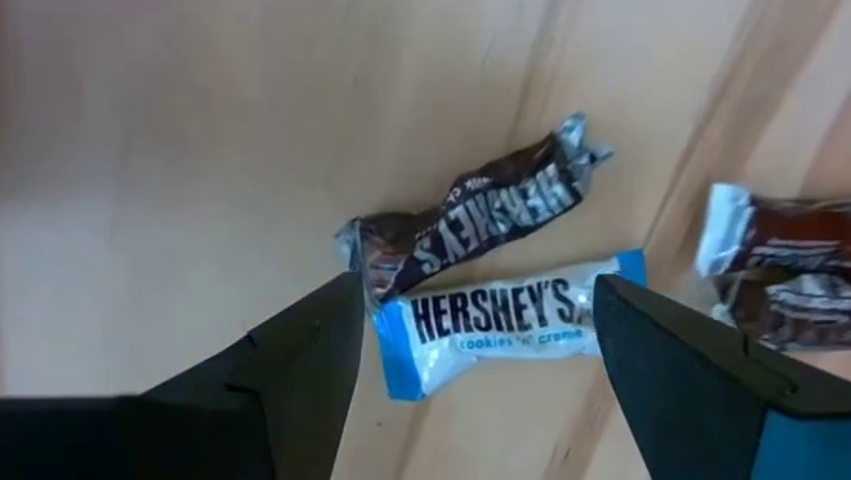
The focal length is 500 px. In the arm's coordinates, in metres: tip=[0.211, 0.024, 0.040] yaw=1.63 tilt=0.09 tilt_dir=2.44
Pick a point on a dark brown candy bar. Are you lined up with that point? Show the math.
Dark brown candy bar: pixel (526, 188)
Going straight down, the gripper lands at: (466, 245)
Error right in the picture ≈ 0.016 m
Error up in the picture ≈ 0.016 m
Picture right, in the arm's axes = (cos(yaw), sin(yaw)) = (cos(1.63), sin(1.63)) = (-0.059, 0.998)
Picture up, in the arm's axes = (-sin(yaw), cos(yaw)) = (-0.998, -0.059)
Move = error right · picture right + error up · picture up = 0.016 · (-0.059, 0.998) + 0.016 · (-0.998, -0.059) = (-0.017, 0.015) m
Target = tip + move = (0.211, 0.024) + (-0.017, 0.015) = (0.194, 0.039) m
Length of the move = √((-0.017)² + 0.015²) = 0.023 m
Lined up (within 0.02 m)? 0.023 ≥ 0.02, so no
